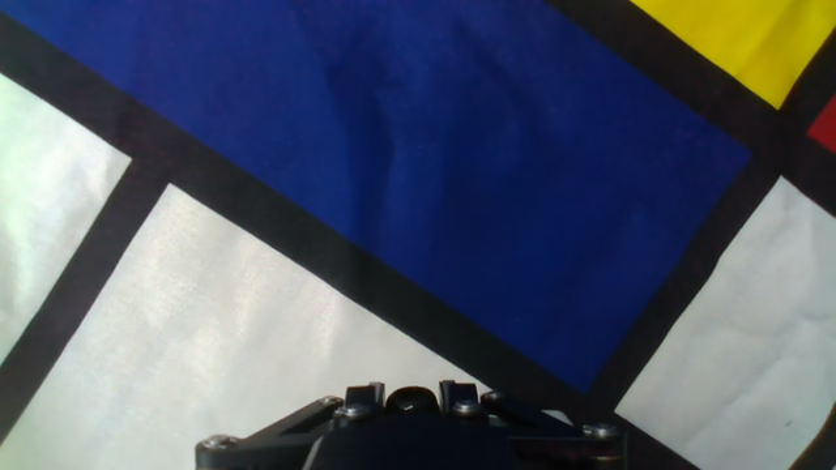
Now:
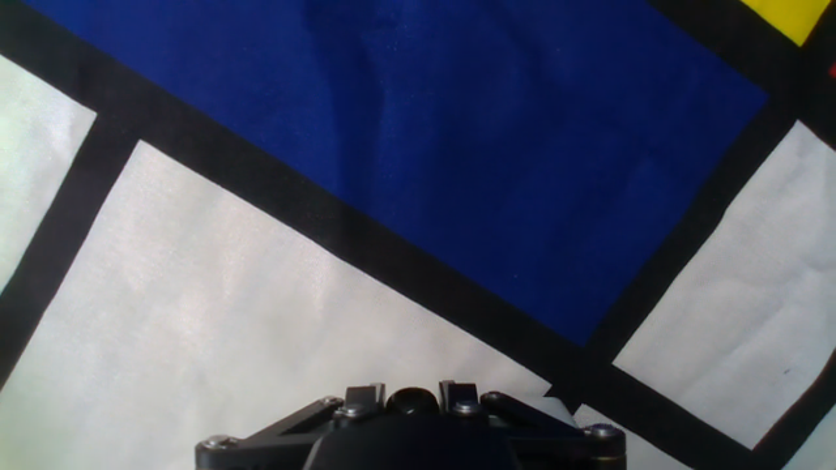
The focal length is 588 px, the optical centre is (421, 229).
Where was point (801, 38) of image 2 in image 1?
[778, 102]
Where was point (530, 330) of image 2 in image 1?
[532, 375]
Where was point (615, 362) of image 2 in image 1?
[617, 410]
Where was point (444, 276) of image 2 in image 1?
[448, 318]
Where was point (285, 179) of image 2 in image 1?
[301, 222]
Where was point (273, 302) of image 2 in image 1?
[284, 340]
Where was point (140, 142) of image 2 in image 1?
[169, 186]
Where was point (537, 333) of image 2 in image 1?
[539, 378]
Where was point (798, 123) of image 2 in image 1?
[782, 179]
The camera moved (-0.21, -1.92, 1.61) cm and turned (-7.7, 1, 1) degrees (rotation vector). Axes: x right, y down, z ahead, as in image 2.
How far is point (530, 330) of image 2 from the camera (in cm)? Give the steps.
In image 1: (532, 375)
Lens distortion: small
Corrected for the turn = (532, 375) rotated by (7.7, -1, -1) degrees = (521, 291)
Shift in y = 291 - 330 = -39 px
Pixels from centre = 291 - 229 = 62 px
Depth = (focal length * move down - pixels from centre * move ahead) / shift = (588 * (-1.92) - 62 * 1.61) / (-39) = (-1128.96 - 99.82) / (-39) = -1228.78 / (-39) = 31.5 cm
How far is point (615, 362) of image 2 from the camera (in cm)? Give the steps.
In image 1: (617, 410)
Lens distortion: small
Corrected for the turn = (617, 410) rotated by (7.7, -1, -1) degrees = (602, 323)
Shift in y = 323 - 362 = -39 px
Pixels from centre = 323 - 229 = 94 px
Depth = (focal length * move down - pixels from centre * move ahead) / shift = (588 * (-1.92) - 94 * 1.61) / (-39) = (-1128.96 - 151.34) / (-39) = -1280.3 / (-39) = 32.8 cm
